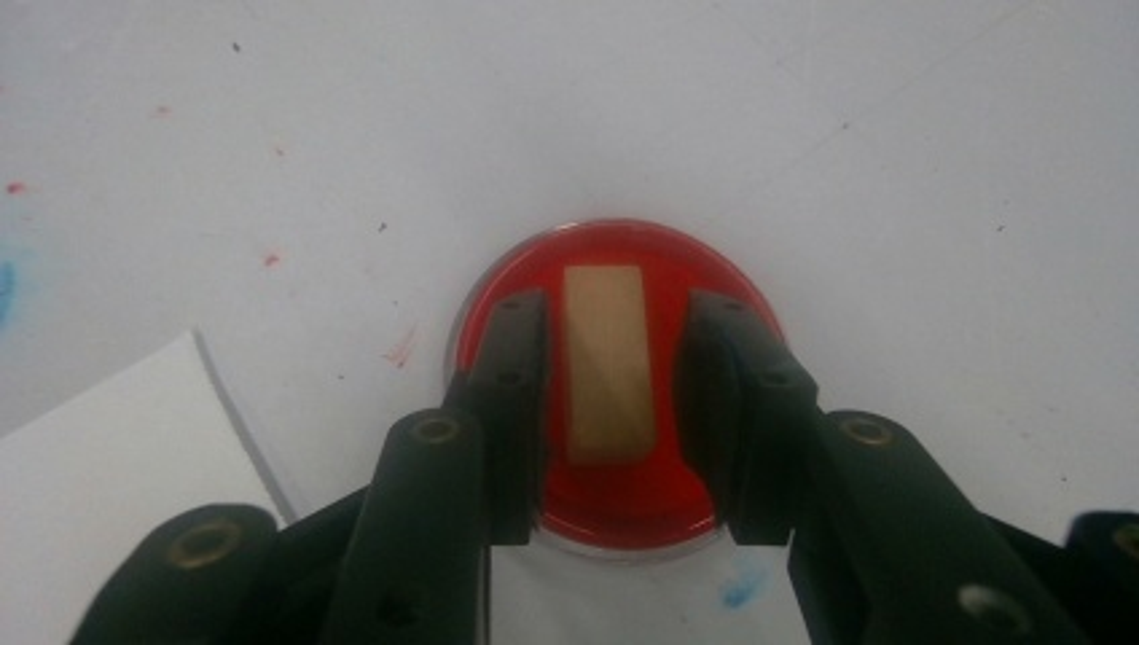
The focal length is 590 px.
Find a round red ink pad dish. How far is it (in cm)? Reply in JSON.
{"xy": [629, 509], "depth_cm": 12.0}
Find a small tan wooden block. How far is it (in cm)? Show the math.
Pixel: (611, 436)
Opposite edges: (606, 266), (611, 462)
Size in pixels = sqrt((611 - 606)^2 + (462 - 266)^2) = 196 px
Physical size ≈ 3.4 cm
Distance from the camera = focal length * physical size / size in pixels = 590 * 3.4 / 196 = 10.2 cm
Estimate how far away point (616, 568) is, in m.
0.129
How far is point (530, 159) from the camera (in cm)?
16.7
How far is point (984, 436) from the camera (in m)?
0.146
